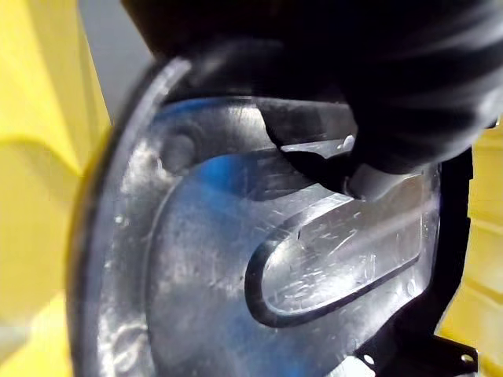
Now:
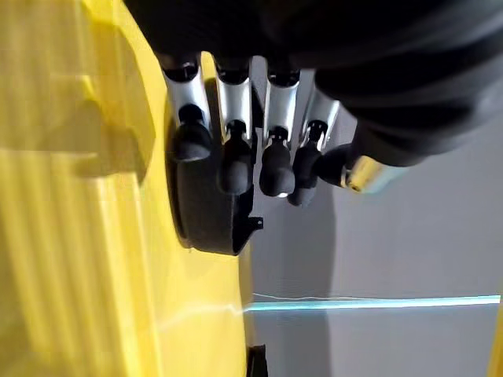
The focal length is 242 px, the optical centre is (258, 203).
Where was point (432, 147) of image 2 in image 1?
on the gripper
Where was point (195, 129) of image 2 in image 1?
moved
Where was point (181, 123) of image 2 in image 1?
moved
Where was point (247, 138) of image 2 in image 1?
moved
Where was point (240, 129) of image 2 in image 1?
moved
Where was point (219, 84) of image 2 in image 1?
moved
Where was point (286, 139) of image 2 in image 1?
moved
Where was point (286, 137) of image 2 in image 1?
moved
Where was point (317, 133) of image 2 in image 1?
moved
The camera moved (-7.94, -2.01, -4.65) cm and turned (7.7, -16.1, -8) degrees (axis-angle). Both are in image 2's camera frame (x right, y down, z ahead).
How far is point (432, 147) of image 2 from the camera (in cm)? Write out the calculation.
In image 1: it moves with the camera, so can't triangulate
Estimated depth ~ 6.7 cm
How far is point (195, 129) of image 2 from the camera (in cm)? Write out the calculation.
In image 1: it moved, so can't triangulate
Estimated depth ~ 11.8 cm
